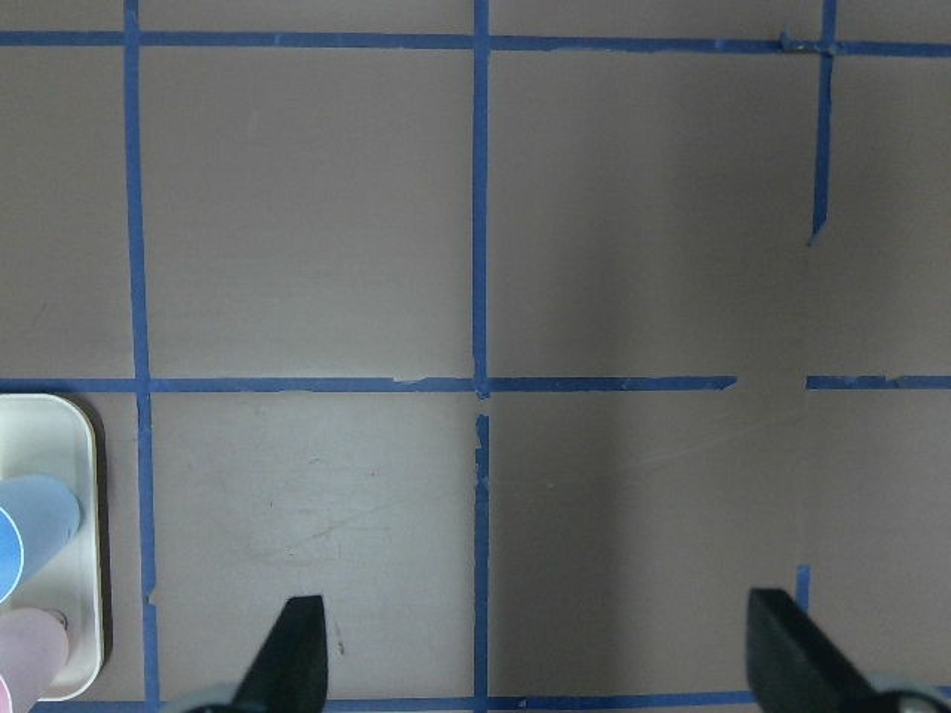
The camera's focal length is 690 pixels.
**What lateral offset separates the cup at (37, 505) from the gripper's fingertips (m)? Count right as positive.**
-0.299

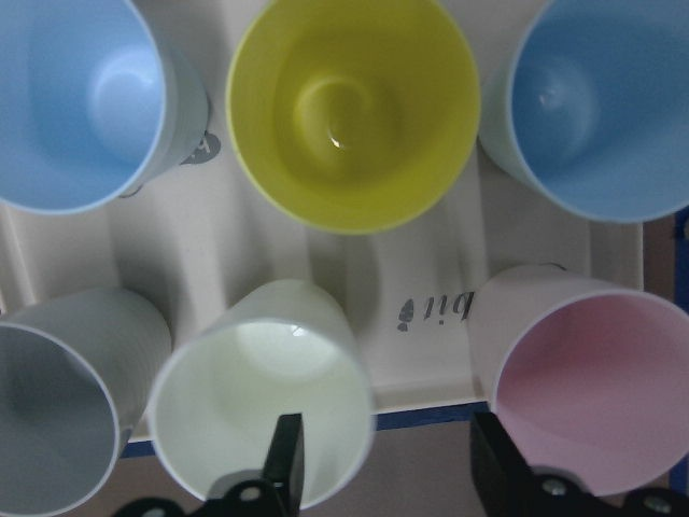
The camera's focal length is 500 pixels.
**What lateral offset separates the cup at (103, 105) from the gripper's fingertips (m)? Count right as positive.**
-0.122

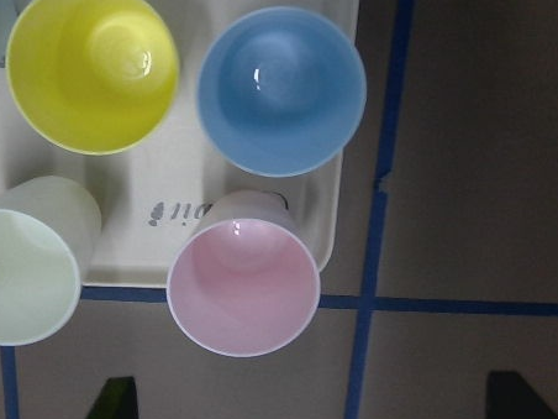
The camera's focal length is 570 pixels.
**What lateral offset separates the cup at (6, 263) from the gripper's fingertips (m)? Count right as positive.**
-0.165

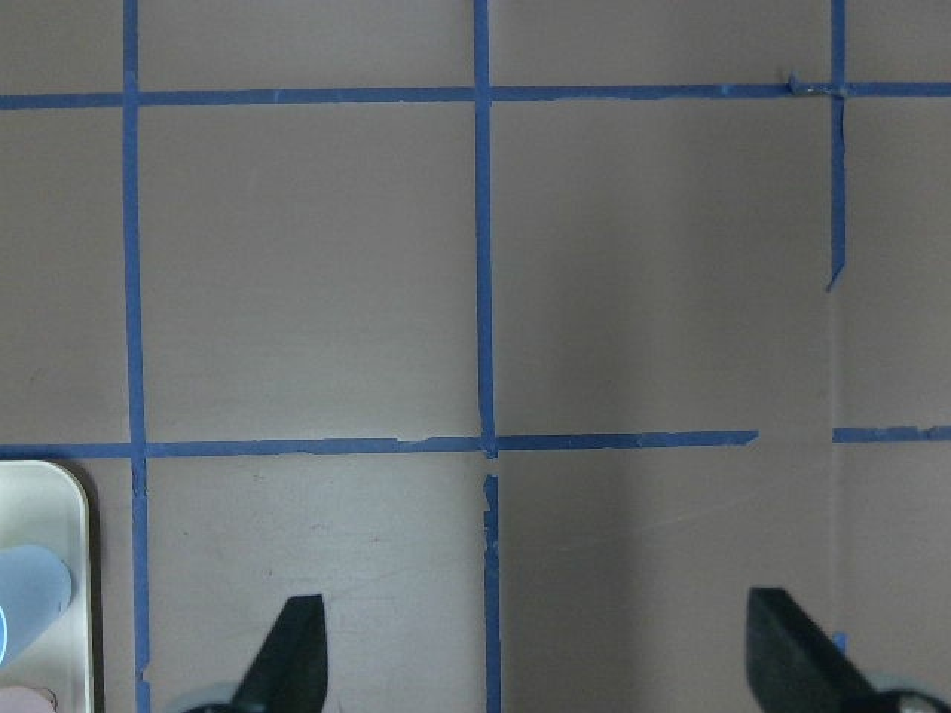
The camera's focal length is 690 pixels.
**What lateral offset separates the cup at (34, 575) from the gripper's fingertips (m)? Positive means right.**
-0.295

